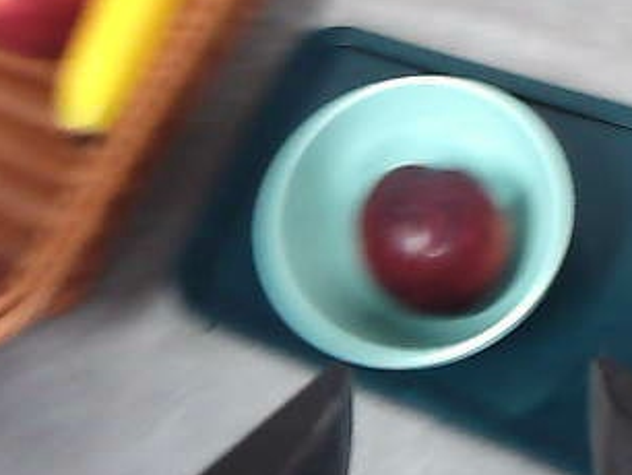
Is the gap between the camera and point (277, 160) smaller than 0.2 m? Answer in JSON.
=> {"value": false}
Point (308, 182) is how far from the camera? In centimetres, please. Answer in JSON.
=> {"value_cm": 38.7}
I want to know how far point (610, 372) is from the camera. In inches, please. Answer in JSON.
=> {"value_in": 4.4}
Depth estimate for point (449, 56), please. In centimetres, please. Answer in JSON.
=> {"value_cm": 43.9}
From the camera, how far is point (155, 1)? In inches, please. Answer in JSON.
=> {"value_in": 17.3}
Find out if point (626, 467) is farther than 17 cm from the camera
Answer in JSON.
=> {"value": false}
